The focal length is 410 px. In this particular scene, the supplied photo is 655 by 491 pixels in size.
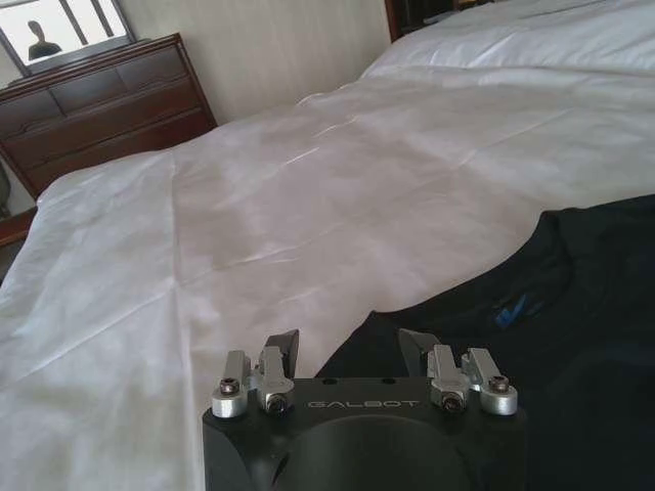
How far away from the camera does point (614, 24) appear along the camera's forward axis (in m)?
0.698

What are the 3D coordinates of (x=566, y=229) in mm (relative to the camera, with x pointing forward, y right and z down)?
(343, 203, -18)

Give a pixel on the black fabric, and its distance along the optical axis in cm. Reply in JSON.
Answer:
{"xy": [554, 328], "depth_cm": 28.0}

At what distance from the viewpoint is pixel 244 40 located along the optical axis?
2.824m

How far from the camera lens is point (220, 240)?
518 mm

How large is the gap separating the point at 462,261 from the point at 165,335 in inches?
11.30

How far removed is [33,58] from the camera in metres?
2.398

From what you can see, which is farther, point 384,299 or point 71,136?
point 71,136

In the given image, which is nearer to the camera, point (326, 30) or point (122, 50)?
point (122, 50)

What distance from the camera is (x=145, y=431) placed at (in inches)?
11.59

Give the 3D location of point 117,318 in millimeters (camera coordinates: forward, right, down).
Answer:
(437, -231, 74)

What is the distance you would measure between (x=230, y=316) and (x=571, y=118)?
510 mm

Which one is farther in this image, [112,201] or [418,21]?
[418,21]

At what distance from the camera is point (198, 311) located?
39.8 centimetres

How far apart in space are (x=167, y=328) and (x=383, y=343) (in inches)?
8.60

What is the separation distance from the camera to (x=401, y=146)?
63.6cm

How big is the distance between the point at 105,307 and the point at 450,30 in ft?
3.659

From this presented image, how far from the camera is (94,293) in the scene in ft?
1.649
